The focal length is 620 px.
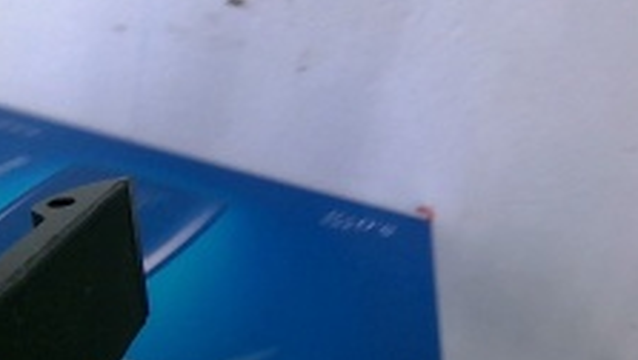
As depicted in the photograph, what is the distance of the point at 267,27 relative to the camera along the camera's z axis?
287mm

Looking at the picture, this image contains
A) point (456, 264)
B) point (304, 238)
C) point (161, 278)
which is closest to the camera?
point (161, 278)

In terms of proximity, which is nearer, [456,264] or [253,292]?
[253,292]

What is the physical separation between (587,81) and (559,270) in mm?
95

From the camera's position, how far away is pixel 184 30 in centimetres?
29.2

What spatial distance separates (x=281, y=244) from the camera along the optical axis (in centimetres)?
24.3

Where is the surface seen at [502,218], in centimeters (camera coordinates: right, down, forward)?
(9.0, 1.9, 30.0)

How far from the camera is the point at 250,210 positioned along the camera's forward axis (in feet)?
0.88

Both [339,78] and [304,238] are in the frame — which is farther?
[339,78]

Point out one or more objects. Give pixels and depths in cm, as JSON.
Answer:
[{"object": "blue box", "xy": [230, 278], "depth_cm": 21.2}]

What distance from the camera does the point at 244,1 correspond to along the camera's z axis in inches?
11.21

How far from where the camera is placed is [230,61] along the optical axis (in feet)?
0.96

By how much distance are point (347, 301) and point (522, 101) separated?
0.440 ft

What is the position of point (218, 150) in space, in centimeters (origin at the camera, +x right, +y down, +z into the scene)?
(-4.8, -1.4, 30.7)

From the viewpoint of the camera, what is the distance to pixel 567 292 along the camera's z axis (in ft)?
1.01

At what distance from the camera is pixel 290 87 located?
11.55 inches

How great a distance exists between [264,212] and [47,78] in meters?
0.13

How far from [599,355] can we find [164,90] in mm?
259
